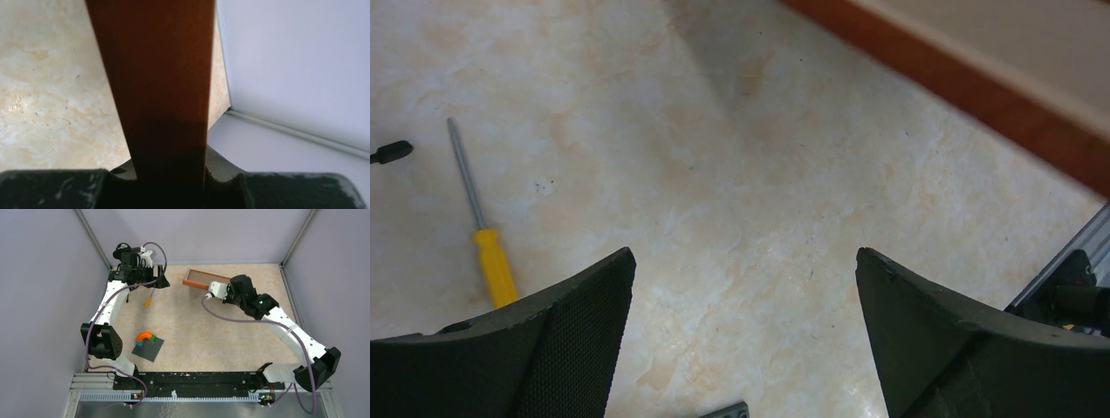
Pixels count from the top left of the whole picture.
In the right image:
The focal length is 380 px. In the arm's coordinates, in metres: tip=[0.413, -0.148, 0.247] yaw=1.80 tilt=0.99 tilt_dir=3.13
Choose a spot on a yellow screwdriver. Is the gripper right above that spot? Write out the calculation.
Yellow screwdriver: pixel (492, 261)
Where the gripper would land: (662, 246)
Offset right in the image ≈ -0.136 m
Offset up in the image ≈ -0.011 m
Image right, in the arm's axes = (cos(yaw), sin(yaw)) = (cos(1.80), sin(1.80)) = (-0.227, 0.974)
Image up, in the arm's axes = (-sin(yaw), cos(yaw)) = (-0.974, -0.227)
Move = offset right × image right + offset up × image up = -0.136 × (-0.227, 0.974) + (-0.011) × (-0.974, -0.227) = (0.042, -0.130) m
Goal = tip + move = (0.413, -0.148) + (0.042, -0.130) = (0.455, -0.278) m
Length of the move = √(0.042² + (-0.130)²) = 0.137 m
Lined up (within 0.02 m)? 0.137 ≥ 0.02, so no
